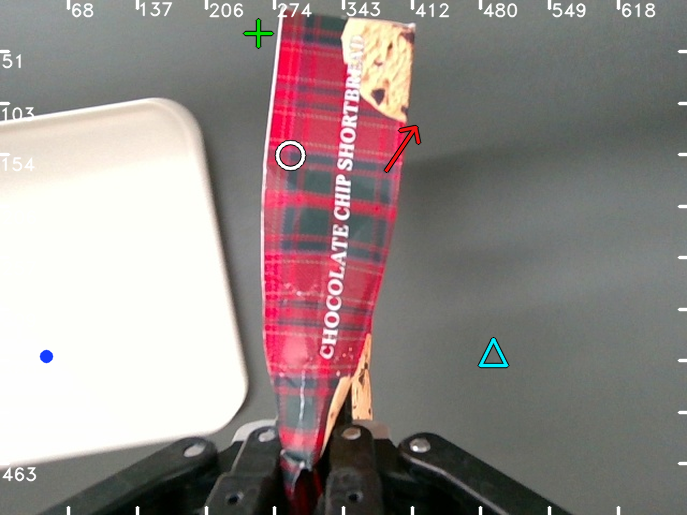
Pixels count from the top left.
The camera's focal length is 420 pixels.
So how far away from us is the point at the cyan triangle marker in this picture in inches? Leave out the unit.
13.1
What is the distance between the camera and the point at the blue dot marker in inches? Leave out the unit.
12.5
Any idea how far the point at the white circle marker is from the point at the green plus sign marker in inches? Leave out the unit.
10.1
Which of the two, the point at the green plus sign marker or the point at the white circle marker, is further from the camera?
point at the green plus sign marker
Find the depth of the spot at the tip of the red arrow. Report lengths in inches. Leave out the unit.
12.6
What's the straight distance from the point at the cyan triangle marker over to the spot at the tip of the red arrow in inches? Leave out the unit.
7.4
